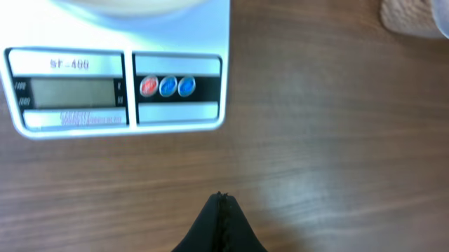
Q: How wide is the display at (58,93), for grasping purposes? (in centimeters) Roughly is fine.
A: 2cm
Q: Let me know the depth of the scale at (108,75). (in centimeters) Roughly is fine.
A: 16cm
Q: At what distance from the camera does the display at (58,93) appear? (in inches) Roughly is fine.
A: 6in
